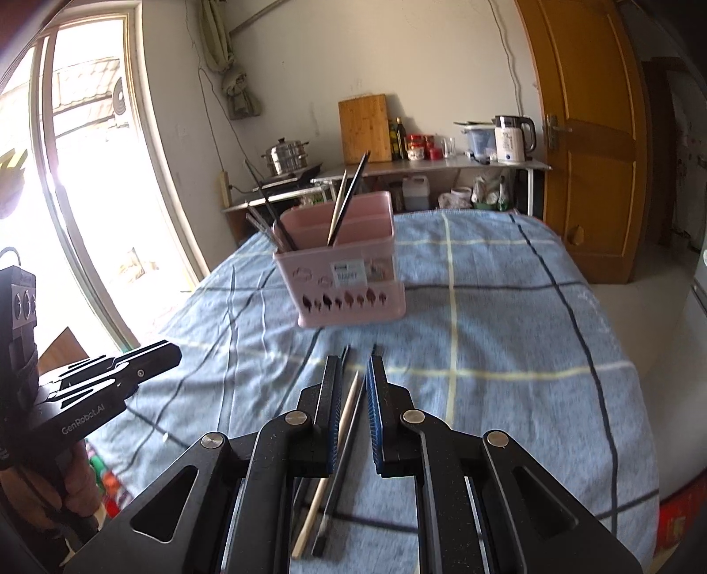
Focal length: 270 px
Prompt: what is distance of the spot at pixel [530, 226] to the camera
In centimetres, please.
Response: About 47.4 centimetres from the camera.

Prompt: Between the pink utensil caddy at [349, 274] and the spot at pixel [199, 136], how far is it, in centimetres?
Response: I get 159.8 centimetres.

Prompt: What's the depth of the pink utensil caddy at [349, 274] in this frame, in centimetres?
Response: About 31.5 centimetres.

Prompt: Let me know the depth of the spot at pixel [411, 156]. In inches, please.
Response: The depth is 54.4 inches.

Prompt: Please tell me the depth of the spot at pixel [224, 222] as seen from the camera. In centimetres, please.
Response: Its depth is about 154.8 centimetres.

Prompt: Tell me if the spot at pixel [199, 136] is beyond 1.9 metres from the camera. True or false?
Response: false

